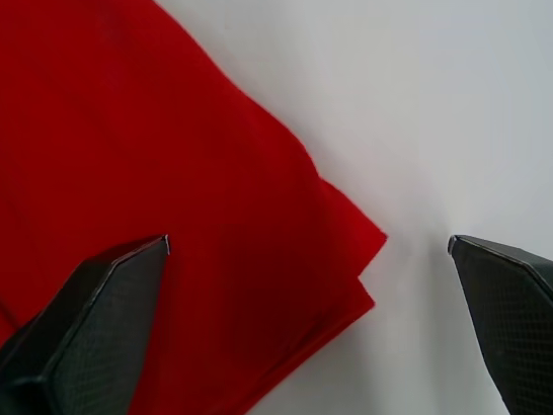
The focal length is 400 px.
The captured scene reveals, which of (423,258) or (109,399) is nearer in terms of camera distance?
(109,399)

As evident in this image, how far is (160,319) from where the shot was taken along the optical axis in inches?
3.84

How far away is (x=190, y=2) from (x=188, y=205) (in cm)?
6.6

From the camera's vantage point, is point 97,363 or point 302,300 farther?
point 302,300

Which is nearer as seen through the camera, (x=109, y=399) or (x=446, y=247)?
(x=109, y=399)

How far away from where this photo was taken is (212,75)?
4.48 inches

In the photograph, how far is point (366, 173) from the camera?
0.109m

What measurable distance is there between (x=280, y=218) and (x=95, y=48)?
73 mm

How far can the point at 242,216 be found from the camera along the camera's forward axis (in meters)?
0.103

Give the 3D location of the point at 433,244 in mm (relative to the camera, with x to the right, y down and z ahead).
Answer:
(43, 10, 106)

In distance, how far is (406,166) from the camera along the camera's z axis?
110 millimetres

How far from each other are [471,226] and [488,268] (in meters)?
0.027

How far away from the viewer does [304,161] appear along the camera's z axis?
10.9 cm

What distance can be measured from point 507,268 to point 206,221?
69mm

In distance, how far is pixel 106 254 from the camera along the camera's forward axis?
8.5 cm

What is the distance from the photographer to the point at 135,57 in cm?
11.4

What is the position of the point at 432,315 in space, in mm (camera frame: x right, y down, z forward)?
(41, 28, 103)

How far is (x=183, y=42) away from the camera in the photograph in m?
0.116

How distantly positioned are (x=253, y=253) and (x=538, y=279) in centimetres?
6.2

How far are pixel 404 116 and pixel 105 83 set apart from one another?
0.085 metres

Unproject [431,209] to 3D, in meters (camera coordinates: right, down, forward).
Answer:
(0.043, 0.000, 0.107)
